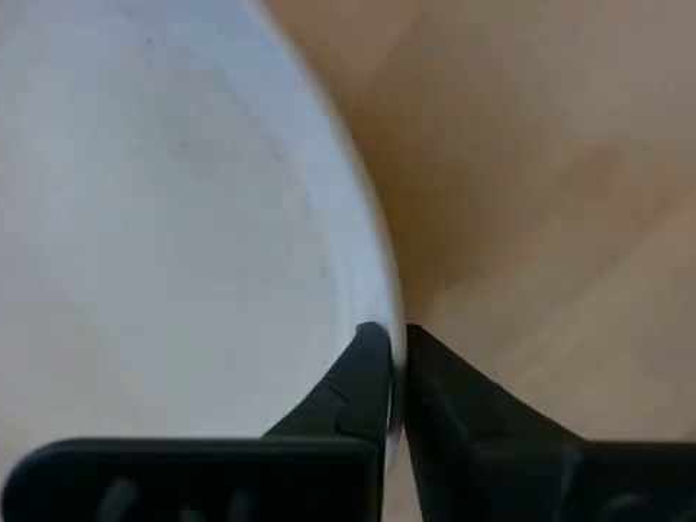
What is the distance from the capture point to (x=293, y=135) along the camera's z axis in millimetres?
106

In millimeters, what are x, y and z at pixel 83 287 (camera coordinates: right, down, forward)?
(-84, 8, 149)

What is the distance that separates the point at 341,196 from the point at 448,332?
1.87 inches

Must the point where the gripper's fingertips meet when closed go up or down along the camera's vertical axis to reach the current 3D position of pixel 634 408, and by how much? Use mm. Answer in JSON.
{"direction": "down", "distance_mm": 19}

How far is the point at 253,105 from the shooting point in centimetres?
10.7

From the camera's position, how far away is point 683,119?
0.299ft

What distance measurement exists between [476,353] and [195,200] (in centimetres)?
8.5

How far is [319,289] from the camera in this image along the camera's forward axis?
12.2cm

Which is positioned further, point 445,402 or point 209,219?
point 209,219

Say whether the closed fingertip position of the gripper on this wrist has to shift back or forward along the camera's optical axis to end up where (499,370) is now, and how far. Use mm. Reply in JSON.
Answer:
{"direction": "forward", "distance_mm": 18}

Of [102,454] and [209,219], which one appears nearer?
[102,454]

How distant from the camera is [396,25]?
0.311ft

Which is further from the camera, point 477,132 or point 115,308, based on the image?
point 115,308

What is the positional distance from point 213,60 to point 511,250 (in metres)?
0.081

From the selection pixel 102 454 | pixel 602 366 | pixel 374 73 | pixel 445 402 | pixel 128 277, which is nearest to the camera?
pixel 102 454

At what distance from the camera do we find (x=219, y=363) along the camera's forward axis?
0.145 m

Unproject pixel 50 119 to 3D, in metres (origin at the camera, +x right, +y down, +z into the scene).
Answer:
(-0.079, -0.038, 0.126)

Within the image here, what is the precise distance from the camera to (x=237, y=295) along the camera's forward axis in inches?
5.24

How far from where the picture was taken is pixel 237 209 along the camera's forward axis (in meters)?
0.121

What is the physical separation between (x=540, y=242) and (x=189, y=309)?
99 millimetres

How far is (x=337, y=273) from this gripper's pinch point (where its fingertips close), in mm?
24

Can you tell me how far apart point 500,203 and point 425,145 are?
0.86 inches

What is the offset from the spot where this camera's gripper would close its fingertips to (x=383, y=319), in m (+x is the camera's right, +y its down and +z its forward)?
(-0.004, -0.007, -0.006)

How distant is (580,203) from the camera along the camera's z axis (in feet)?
0.337

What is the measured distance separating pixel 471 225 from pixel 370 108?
3.6 centimetres

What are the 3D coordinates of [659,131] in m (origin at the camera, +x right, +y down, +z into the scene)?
(0.063, -0.026, 0.093)

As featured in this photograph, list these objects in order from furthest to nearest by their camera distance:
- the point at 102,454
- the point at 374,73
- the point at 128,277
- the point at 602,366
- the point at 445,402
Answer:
the point at 128,277
the point at 602,366
the point at 374,73
the point at 445,402
the point at 102,454
